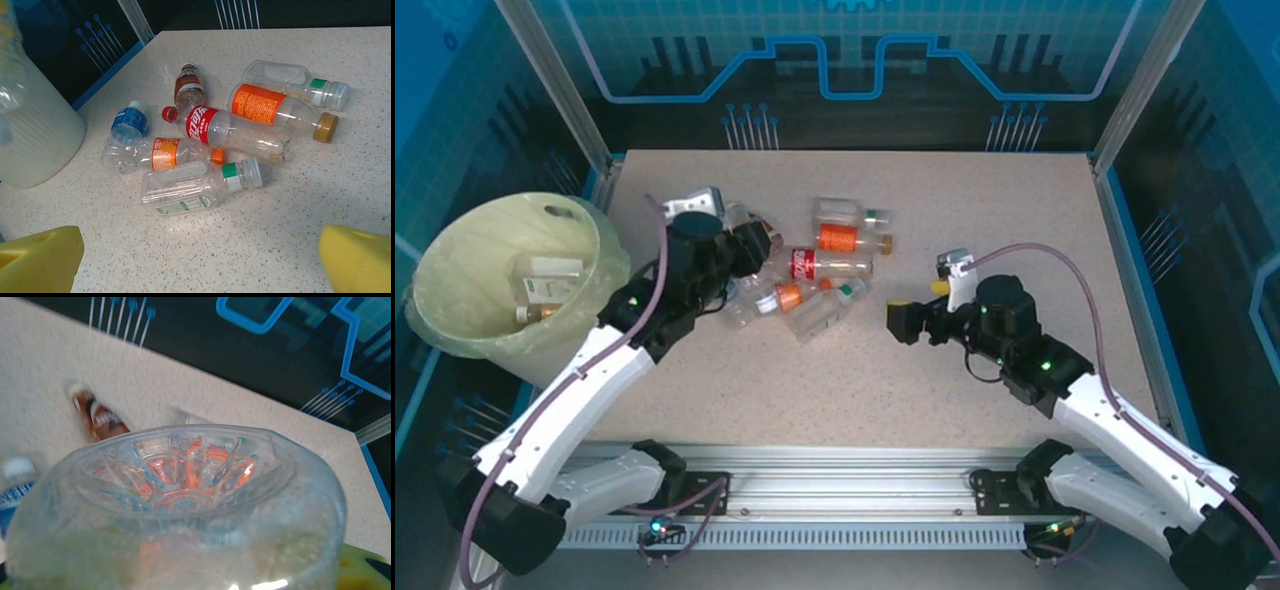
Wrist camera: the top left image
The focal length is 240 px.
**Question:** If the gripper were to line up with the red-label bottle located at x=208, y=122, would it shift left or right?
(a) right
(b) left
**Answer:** (a)

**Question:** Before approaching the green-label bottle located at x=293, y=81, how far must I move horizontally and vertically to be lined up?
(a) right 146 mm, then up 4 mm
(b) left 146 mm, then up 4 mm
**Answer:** (a)

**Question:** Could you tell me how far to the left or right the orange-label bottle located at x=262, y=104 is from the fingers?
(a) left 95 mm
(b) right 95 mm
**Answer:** (b)

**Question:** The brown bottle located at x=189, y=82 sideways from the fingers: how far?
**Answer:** left 16 mm

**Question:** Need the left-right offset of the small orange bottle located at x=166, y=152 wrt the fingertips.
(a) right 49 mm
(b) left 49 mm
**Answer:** (b)

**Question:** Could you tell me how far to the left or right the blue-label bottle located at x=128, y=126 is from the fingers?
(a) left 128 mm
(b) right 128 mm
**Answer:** (a)

